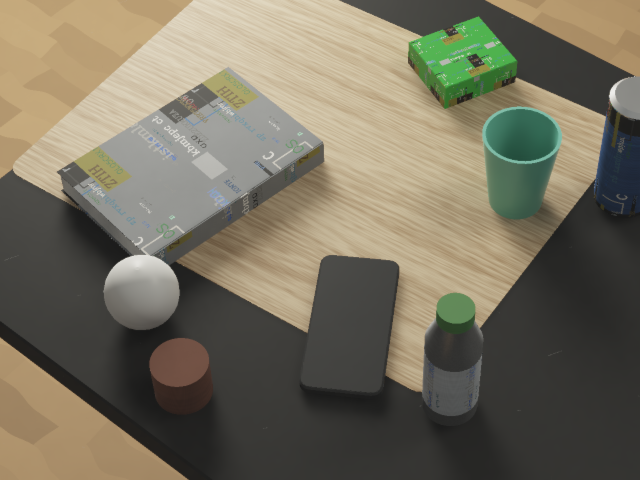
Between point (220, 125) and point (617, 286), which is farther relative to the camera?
point (220, 125)

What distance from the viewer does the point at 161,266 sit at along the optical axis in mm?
1276

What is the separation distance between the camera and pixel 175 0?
2827 millimetres

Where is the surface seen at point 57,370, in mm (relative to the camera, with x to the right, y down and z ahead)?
(-225, 112, 1288)

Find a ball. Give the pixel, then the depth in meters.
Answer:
(141, 292), 1.258 meters

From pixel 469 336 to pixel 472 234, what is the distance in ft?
0.733

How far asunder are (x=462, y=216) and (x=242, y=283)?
21.3 cm

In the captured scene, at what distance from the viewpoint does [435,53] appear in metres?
1.477

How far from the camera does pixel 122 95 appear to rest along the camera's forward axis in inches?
58.79

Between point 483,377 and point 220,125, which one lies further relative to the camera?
point 220,125

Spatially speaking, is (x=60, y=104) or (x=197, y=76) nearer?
(x=197, y=76)

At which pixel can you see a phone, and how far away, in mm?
[350,327], 1289 mm

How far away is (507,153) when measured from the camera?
1.378 meters

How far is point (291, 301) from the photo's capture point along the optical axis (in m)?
1.320

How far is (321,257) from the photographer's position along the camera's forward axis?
4.432ft

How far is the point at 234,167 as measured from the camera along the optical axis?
1.389 meters

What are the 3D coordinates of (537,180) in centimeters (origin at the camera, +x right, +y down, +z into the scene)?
(19.2, -5.3, 132.8)

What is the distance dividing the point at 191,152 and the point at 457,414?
14.60 inches

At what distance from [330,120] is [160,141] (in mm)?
169
